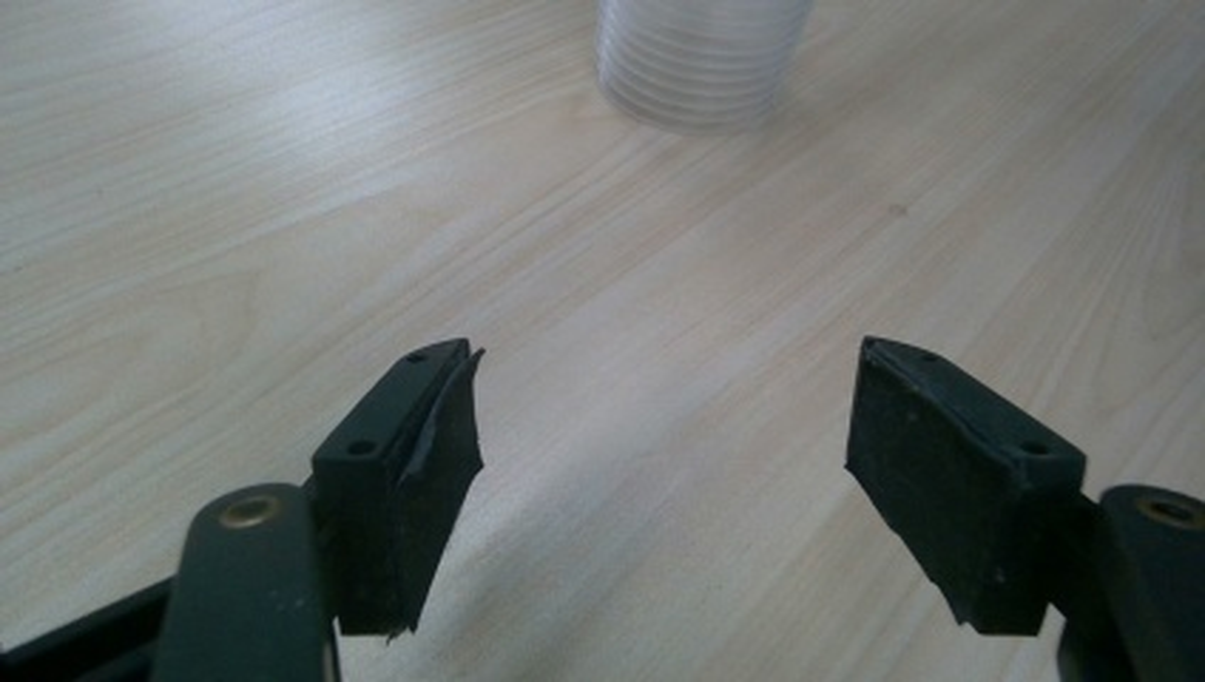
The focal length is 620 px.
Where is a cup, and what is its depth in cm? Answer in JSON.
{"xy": [697, 55], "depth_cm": 19.1}
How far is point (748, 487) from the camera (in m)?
0.144
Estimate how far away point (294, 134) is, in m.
0.194
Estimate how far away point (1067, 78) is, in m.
0.261
